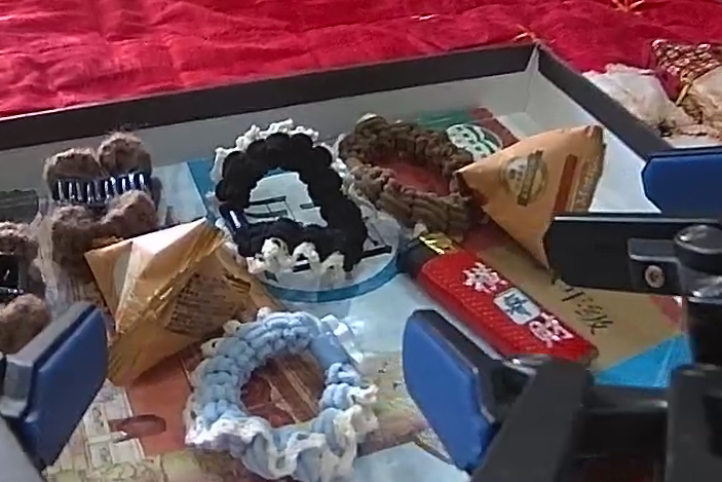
**Suppose someone stood far beyond both objects, looking straight back toward the camera. Which would be farther from them, the light blue scrunchie near column 313, row 453 or the brown scrunchie near column 376, row 138?**
the light blue scrunchie

**If this scene were split into depth-ordered layers for compositing, would the layer for the brown scrunchie near column 376, row 138 sit below the layer for the light blue scrunchie near column 313, row 453?**
yes

